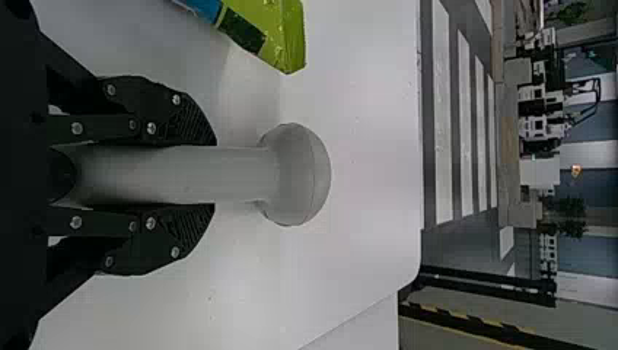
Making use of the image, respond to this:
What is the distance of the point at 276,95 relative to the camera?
0.28 metres

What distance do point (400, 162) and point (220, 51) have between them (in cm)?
32.1

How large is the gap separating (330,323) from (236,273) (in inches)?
5.66

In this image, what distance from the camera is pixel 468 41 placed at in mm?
4177

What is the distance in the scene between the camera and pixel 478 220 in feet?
14.33

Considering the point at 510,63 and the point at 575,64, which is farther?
the point at 575,64

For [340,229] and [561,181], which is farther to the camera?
[561,181]

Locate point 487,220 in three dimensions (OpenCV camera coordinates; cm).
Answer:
(264.3, 72.1, 479.9)

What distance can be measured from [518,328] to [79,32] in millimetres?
2347

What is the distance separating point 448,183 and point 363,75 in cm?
316.7

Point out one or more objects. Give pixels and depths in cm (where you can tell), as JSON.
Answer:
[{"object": "scanner", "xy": [295, 175]}, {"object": "green bag", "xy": [282, 37], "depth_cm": 21.7}]

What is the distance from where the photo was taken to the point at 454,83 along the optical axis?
3530 millimetres

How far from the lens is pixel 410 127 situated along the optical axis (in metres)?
0.51

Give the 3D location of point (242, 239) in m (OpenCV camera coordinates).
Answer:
(-0.055, 0.051, 0.245)

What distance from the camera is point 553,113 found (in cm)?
788.2

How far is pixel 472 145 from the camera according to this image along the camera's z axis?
13.726 feet

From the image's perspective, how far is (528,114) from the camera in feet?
25.36
